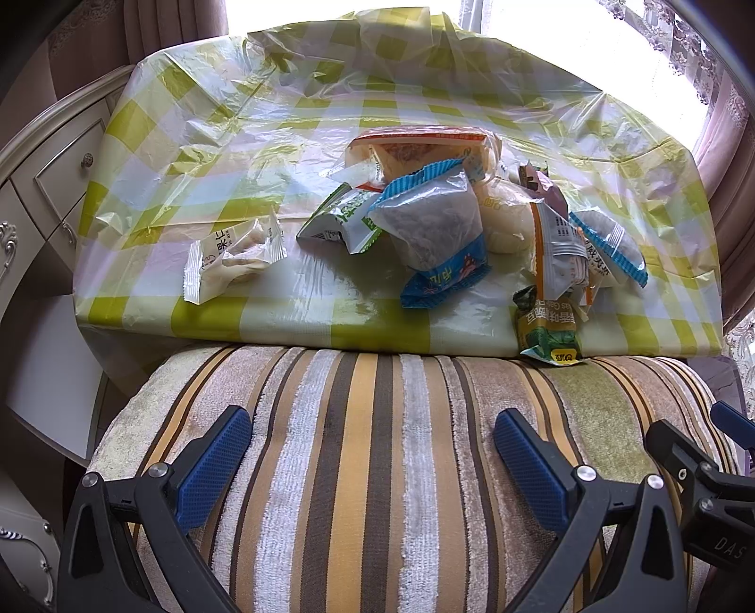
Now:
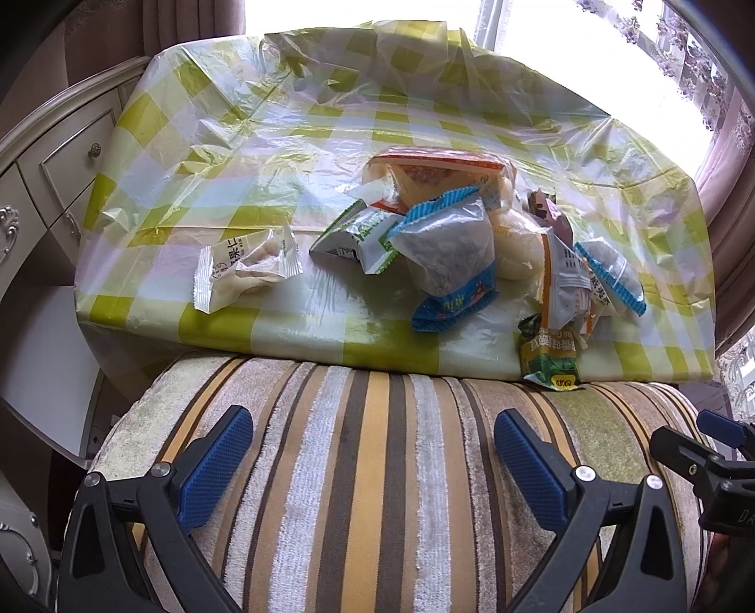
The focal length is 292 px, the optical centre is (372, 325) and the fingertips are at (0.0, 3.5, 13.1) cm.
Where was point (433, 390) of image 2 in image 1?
[422, 370]
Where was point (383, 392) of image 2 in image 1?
[370, 373]
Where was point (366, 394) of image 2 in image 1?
[352, 376]
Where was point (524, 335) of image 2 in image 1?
[521, 308]
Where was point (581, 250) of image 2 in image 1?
[575, 220]
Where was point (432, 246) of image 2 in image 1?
[413, 219]
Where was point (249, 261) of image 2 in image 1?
[235, 250]
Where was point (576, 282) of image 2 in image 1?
[570, 250]
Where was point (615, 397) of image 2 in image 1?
[618, 373]
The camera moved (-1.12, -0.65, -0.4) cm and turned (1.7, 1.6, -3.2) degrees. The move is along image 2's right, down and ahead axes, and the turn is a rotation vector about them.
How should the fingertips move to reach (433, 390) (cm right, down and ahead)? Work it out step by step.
In image 1: (422, 370)
Lens distortion: small
Corrected for the turn = (422, 370) rotated by (-1.7, -1.6, 3.2) degrees = (411, 381)
Shift in x = 411 - 433 = -22 px
Pixels from centre = 411 - 372 = 39 px
Depth = (focal length * move right - pixels from centre * move ahead) / shift = (292 * (-1.12) - 39 * (-0.4)) / (-22) = (-327.04 - (-15.6)) / (-22) = -311.44 / (-22) = 14.2 cm
Right of the camera: about 3.1 cm
Down from the camera: about 3.2 cm
Offset = (right, down, depth) - fingertips = (3.1, 3.2, 14.2) - (0.0, 3.5, 13.1) = (3.1, -0.3, 1.1) cm
Between the fingers? maybe
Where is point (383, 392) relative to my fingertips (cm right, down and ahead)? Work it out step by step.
In image 1: (370, 373)
Lens distortion: small
Corrected for the turn = (370, 373) rotated by (-1.7, -1.6, 3.2) degrees = (359, 382)
Shift in x = 359 - 383 = -24 px
Pixels from centre = 359 - 372 = -13 px
Depth = (focal length * move right - pixels from centre * move ahead) / shift = (292 * (-1.12) - (-13) * (-0.4)) / (-24) = (-327.04 - 5.2) / (-24) = -332.24 / (-24) = 13.8 cm
Right of the camera = (x - centre x) * depth / focal length = (383 - 372) * 13.8 / 292 = 0.5 cm
Down from the camera = (y - centre y) * depth / focal length = (392 - 325) * 13.8 / 292 = 3.2 cm
Offset = (right, down, depth) - fingertips = (0.5, 3.2, 13.8) - (0.0, 3.5, 13.1) = (0.5, -0.3, 0.7) cm
Between the fingers? maybe
